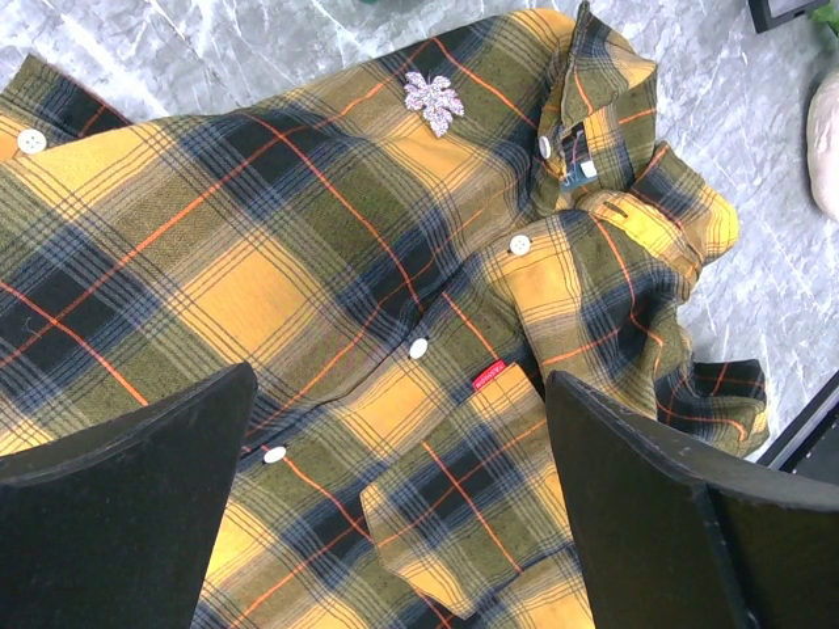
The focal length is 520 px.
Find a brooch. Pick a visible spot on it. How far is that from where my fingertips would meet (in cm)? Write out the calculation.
Where the fingertips would meet: pixel (397, 378), depth: about 14.9 cm
Brooch: pixel (433, 100), depth: about 30.7 cm
Ahead = object depth - fingertip depth = 30.7 - 14.9 = 15.8 cm
Right of the fingertips: about 1.5 cm
Down from the fingertips: about -14.8 cm
Distance = sqrt(ahead^2 + right^2 + down^2) = sqrt(15.8^2 + 1.5^2 + (-14.8)^2) = 21.7 cm
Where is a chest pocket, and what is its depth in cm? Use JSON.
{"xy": [485, 511], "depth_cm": 33.4}
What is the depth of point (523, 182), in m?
0.322
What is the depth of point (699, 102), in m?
0.386
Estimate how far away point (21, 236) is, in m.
0.213
